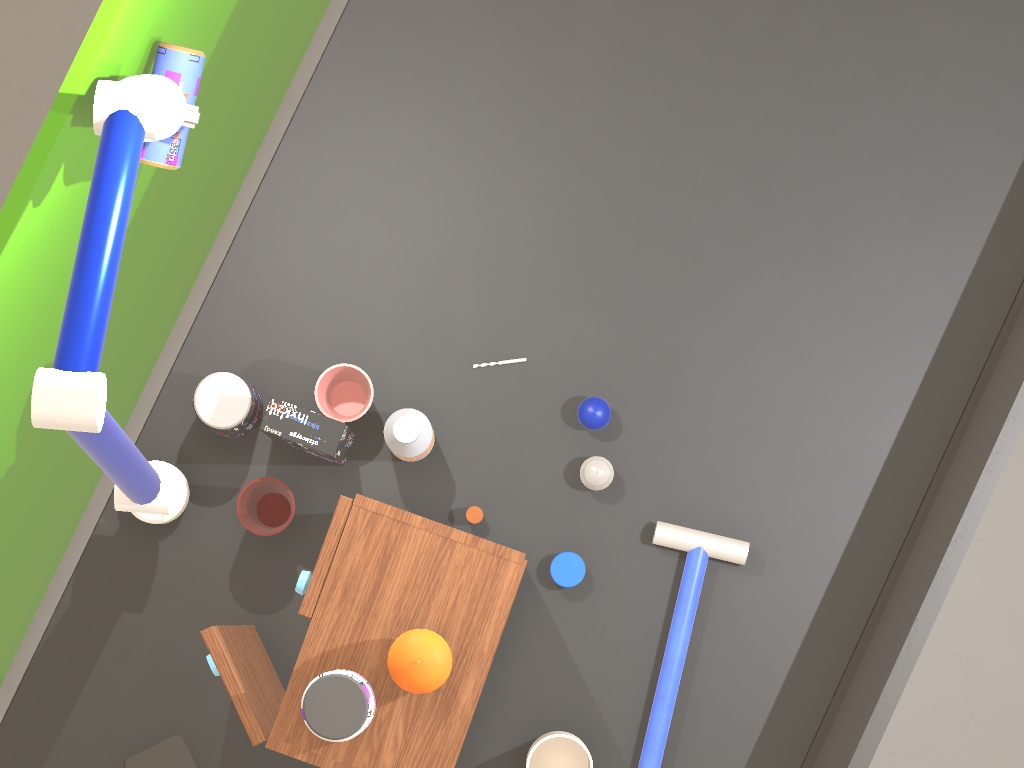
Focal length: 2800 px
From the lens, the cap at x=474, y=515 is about 10.7ft away.
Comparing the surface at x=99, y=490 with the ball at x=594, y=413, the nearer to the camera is the ball at x=594, y=413.
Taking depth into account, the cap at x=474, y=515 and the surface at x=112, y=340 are 2.2ft apart.
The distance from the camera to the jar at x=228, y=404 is 10.3ft.
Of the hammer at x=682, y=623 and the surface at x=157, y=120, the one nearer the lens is the surface at x=157, y=120.
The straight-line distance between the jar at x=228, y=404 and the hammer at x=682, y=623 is 1.9ft.
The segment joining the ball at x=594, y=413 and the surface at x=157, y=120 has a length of 2.3ft.
